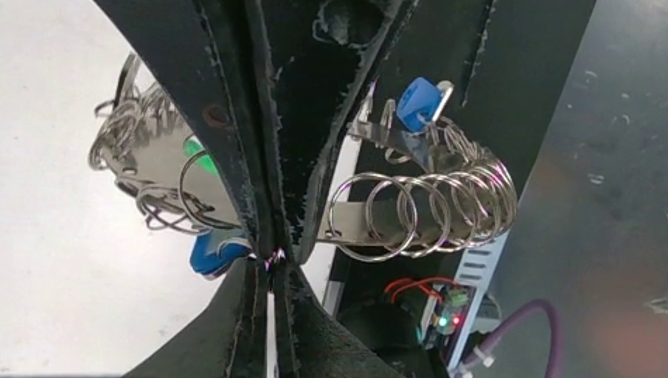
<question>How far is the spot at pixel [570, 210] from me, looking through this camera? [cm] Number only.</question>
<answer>47.6</answer>
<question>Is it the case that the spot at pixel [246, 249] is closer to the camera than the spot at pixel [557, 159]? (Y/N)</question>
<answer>Y.</answer>
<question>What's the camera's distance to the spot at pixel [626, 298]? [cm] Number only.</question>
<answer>51.9</answer>
